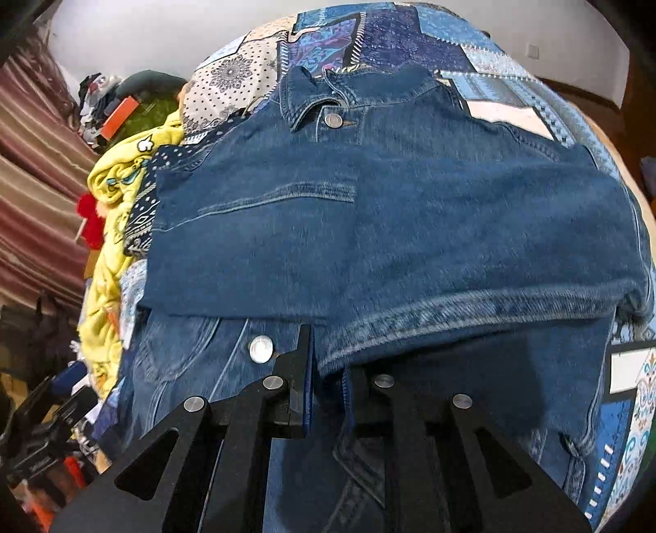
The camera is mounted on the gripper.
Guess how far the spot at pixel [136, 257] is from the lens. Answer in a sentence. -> From the viewpoint of this photo, the spot at pixel [136, 257] is 0.344m away.
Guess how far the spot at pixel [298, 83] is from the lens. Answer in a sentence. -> From the viewpoint of this photo, the spot at pixel [298, 83] is 0.221m away.
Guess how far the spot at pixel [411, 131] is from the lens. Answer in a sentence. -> From the viewpoint of this photo, the spot at pixel [411, 131] is 0.178m away.
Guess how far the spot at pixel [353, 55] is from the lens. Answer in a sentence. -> From the viewpoint of this photo, the spot at pixel [353, 55] is 0.288m away.
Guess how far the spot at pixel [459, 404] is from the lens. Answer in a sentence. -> From the viewpoint of this photo, the spot at pixel [459, 404] is 0.062m away.
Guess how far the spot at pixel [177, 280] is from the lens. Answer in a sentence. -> From the viewpoint of this photo, the spot at pixel [177, 280] is 0.203m away.
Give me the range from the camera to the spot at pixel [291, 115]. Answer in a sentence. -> Relative to the camera, the spot at pixel [291, 115] sits at a depth of 0.215m.
